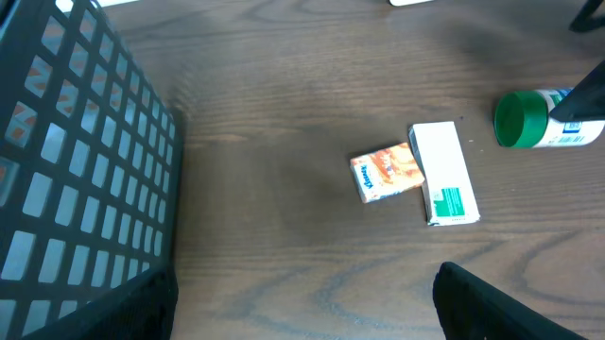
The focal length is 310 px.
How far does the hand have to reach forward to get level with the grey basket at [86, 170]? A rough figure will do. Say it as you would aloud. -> thirteen centimetres
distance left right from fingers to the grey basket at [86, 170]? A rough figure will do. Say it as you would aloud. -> left sixteen centimetres
